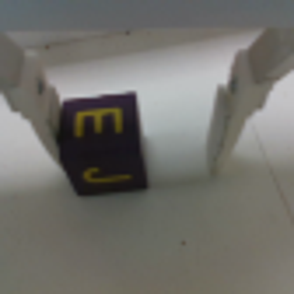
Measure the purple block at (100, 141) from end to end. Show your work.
Physical span ≈ 4.1 cm
Opposite edges: (95, 100), (106, 191)
Apparent span = √((106 - 95)² + (191 - 100)²) = 92 px
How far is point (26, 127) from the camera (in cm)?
19.9
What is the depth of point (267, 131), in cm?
18.5
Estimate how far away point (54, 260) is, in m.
0.157
